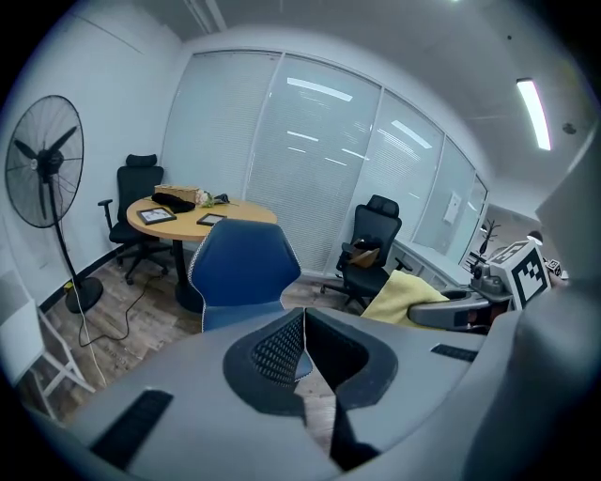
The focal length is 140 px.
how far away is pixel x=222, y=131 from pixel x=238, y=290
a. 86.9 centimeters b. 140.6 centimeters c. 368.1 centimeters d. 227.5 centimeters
b
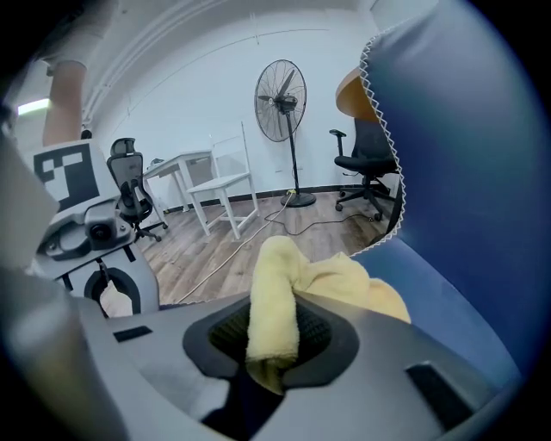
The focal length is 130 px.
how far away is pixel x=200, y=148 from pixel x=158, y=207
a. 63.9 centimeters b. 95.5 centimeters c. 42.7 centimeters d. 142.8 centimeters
b
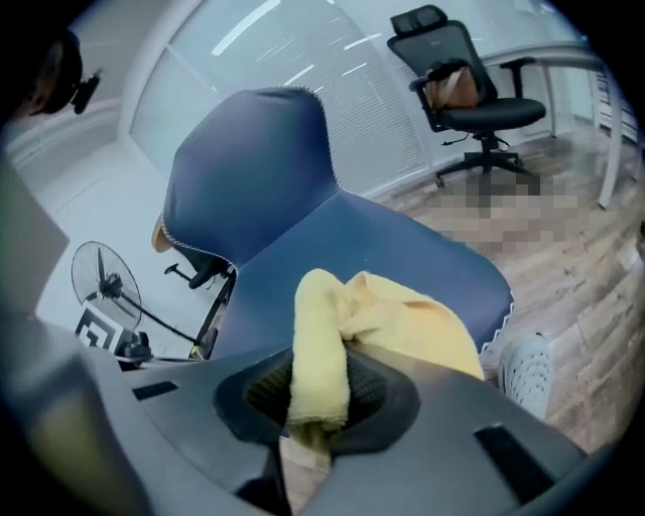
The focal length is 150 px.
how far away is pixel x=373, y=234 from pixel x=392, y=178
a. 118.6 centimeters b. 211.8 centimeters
a
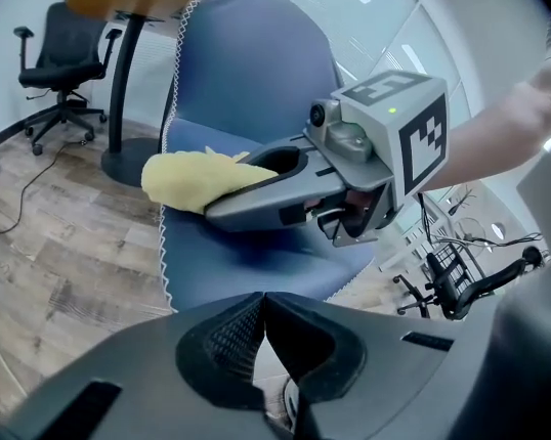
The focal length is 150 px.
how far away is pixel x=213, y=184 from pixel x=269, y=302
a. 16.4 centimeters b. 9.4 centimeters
b
